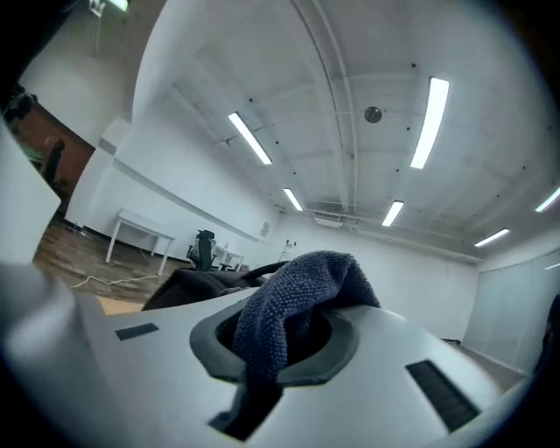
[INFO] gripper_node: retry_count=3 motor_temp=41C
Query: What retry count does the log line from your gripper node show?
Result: 3 retries
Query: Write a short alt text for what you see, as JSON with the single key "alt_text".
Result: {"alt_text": "Wide-angle view of a dark blue textured cloth draped over a dark-rimmed opening in a white surface, in a large white room"}
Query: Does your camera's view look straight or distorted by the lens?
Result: Distorted, like a fisheye lens
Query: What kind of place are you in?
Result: You are in a large indoor room with white walls, a high white ceiling and long strip lights.
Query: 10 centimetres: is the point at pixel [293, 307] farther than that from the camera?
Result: no
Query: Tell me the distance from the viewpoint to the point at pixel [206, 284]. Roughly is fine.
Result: 13 centimetres
